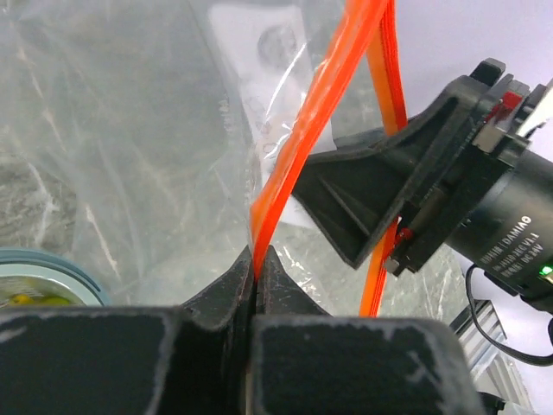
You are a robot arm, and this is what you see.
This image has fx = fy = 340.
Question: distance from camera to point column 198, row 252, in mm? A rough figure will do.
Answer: Roughly 433mm

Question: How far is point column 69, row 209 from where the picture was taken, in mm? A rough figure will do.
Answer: Roughly 370mm

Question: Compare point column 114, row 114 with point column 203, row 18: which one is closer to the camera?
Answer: Point column 114, row 114

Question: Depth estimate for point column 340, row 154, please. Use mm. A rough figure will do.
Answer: Roughly 171mm

